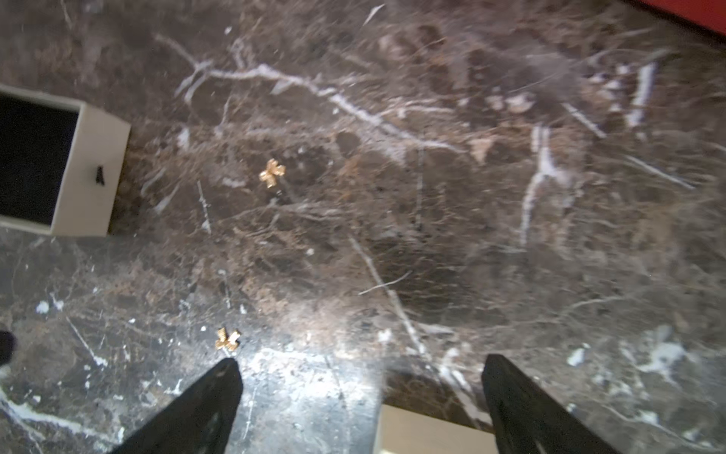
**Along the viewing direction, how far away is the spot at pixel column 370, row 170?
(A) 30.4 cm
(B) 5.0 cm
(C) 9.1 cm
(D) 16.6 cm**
(D) 16.6 cm

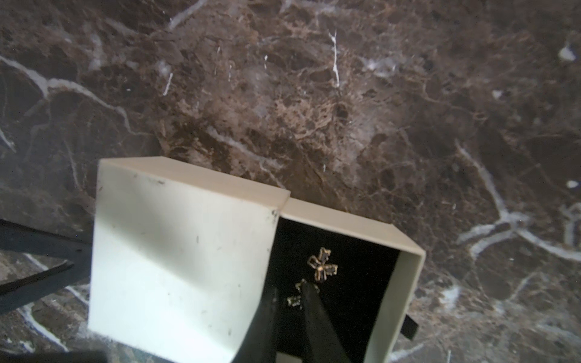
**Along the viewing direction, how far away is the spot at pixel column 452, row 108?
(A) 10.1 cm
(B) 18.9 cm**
(A) 10.1 cm

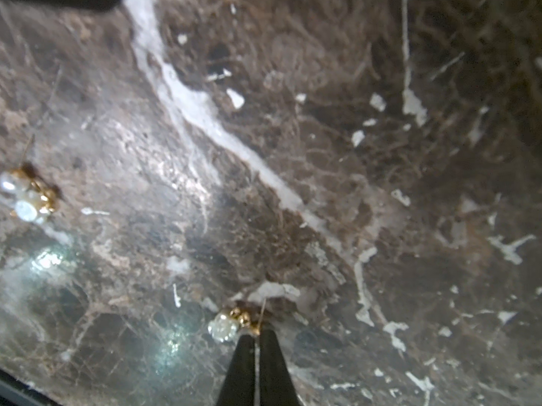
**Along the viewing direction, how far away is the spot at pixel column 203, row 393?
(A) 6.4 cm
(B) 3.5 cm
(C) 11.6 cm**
(C) 11.6 cm

